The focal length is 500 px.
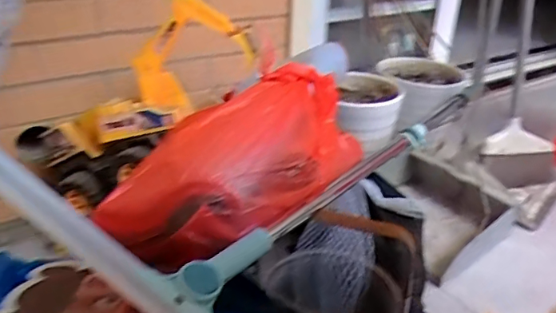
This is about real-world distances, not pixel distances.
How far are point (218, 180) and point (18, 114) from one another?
1.728ft

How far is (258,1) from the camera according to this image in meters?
1.028

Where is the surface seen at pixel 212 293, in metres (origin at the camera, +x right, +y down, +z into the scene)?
(-0.055, 0.115, 0.416)

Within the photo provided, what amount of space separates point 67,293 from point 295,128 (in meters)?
0.314

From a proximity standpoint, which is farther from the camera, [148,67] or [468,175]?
[468,175]

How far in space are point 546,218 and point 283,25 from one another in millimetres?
709

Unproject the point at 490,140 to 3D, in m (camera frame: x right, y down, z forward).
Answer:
(0.462, -0.036, 1.075)

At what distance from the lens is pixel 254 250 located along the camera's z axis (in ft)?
1.596

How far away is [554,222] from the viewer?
1050mm

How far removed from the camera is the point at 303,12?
3.698 feet

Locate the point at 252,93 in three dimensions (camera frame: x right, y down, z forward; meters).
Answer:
(-0.034, -0.084, 0.655)

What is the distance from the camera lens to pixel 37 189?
43.2 centimetres

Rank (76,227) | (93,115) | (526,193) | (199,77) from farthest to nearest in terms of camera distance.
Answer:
(526,193)
(199,77)
(93,115)
(76,227)

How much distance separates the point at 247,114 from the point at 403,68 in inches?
33.49

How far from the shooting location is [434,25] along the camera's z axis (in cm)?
149.1

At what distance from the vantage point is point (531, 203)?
1.106 metres

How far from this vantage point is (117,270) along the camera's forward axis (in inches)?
15.74

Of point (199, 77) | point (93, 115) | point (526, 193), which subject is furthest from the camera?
point (526, 193)

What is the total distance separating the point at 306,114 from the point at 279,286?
0.250 meters

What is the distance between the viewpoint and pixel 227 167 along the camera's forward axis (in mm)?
489

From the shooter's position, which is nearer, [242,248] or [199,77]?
[242,248]

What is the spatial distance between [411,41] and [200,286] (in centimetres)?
125.7

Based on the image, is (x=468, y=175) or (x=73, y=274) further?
(x=468, y=175)
